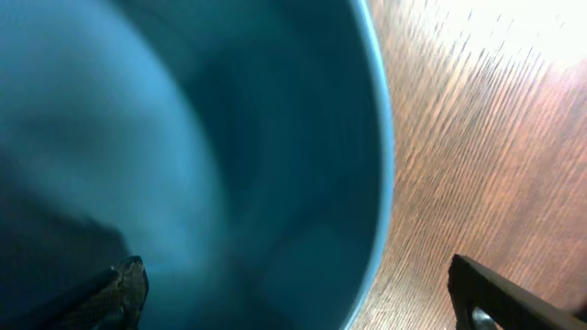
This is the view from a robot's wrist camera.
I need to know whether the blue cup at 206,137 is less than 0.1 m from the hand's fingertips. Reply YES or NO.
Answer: YES.
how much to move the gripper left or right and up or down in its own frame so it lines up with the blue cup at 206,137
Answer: Left 0.033 m and up 0.032 m.
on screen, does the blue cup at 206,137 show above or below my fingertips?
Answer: Above.
